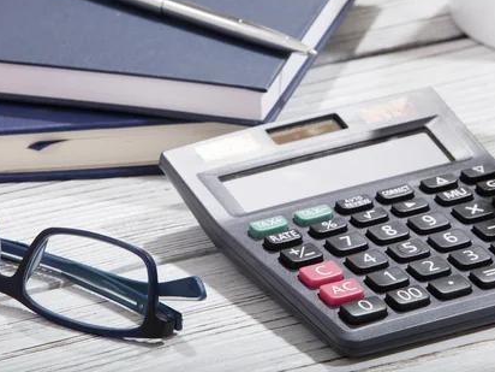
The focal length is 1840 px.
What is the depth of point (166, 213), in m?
0.694
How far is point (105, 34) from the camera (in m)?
0.736
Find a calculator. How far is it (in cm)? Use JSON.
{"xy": [387, 223], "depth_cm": 63.7}
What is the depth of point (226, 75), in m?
0.705
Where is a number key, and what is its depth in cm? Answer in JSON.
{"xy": [363, 311], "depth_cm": 59.5}
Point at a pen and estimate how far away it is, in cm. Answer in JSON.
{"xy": [176, 9], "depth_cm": 74.2}
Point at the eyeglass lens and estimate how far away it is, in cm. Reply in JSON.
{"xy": [89, 282], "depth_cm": 64.8}
